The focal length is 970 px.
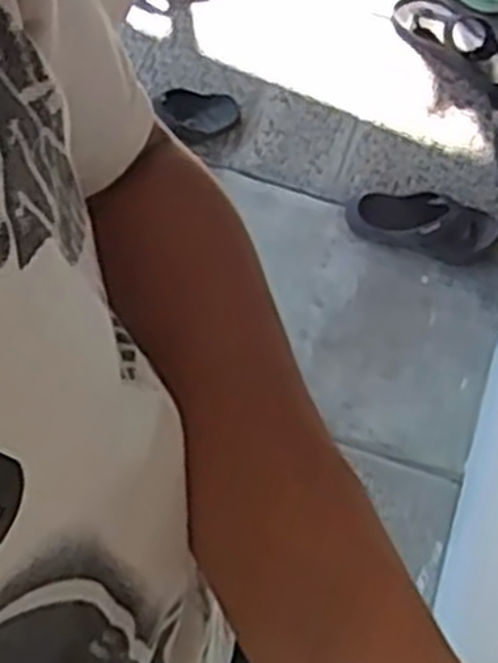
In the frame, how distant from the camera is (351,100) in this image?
5.974ft

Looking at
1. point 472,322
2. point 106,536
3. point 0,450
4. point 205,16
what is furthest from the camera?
point 205,16

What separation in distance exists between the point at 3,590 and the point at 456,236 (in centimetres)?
150.4

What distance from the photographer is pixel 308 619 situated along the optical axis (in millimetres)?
328

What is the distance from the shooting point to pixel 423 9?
1.830m

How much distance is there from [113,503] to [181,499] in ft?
0.199

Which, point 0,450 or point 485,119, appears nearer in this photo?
point 0,450

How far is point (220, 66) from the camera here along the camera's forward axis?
1792mm

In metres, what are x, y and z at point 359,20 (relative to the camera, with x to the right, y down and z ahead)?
(0.217, -0.610, 1.837)

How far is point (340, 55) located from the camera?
1.827 metres

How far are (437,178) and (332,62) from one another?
1.045 ft

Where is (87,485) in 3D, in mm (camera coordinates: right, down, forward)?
(-45, 42, 286)

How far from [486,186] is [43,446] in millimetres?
1583

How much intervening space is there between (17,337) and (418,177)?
5.130 ft

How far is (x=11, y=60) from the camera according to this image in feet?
0.798

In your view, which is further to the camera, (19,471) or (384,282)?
(384,282)

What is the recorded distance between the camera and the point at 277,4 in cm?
185.1

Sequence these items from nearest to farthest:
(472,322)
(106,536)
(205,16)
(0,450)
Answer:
(0,450), (106,536), (472,322), (205,16)

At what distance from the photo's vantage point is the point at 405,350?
1648mm

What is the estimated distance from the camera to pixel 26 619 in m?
0.271

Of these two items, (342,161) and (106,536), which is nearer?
(106,536)

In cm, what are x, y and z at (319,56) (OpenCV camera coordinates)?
(13.6, -53.3, 183.2)

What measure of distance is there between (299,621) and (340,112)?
1551mm
